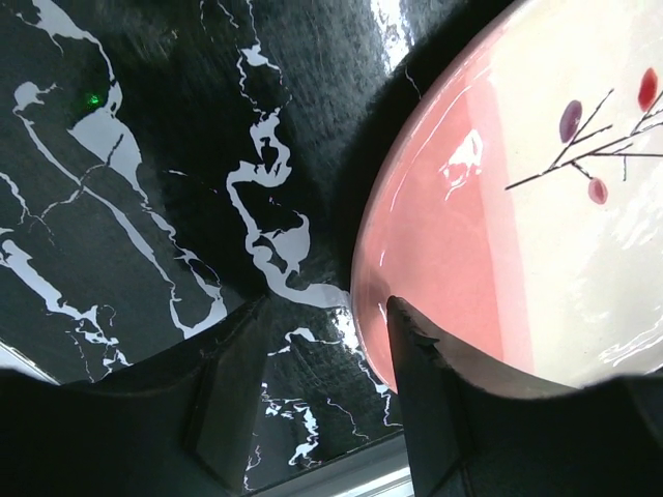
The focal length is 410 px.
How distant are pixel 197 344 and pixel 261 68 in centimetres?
7.2

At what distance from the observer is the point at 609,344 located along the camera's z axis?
0.674ft

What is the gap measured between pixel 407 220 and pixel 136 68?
8.8cm

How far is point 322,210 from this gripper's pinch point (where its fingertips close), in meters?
0.036

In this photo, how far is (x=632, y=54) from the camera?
11.8 centimetres

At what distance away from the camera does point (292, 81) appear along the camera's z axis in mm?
110

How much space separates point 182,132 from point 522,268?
132 millimetres

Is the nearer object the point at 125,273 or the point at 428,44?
the point at 428,44

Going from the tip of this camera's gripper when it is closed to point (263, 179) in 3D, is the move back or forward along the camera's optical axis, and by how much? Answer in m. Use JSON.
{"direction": "back", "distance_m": 0.025}

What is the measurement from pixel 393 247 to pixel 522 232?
5.1cm

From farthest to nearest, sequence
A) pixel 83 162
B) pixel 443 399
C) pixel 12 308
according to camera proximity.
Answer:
pixel 12 308 → pixel 83 162 → pixel 443 399

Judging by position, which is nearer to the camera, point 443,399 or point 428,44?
point 443,399

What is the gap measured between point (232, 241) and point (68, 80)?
0.062m

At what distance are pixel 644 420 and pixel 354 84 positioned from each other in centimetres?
10.3

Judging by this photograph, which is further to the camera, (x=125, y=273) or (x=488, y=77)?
(x=125, y=273)

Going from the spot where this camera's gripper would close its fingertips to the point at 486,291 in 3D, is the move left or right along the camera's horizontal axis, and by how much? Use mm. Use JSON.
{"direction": "right", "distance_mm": 63}

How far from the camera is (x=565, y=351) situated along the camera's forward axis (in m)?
0.199

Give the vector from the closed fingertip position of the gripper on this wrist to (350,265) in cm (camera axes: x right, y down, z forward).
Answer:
(0.8, -1.4, 0.1)

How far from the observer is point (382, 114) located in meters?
0.120

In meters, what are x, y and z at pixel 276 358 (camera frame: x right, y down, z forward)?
(-0.024, 0.045, 0.170)

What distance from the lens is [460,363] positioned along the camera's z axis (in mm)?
84

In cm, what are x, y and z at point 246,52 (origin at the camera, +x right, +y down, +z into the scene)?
(-2.2, -5.2, 10.3)

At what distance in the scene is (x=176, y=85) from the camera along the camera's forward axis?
10.4 centimetres

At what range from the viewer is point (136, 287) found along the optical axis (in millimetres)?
136

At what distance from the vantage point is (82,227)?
0.393ft

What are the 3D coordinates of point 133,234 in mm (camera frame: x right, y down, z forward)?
(-62, -6, 125)

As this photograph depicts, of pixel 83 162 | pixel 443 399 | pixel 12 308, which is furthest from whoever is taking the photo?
pixel 12 308
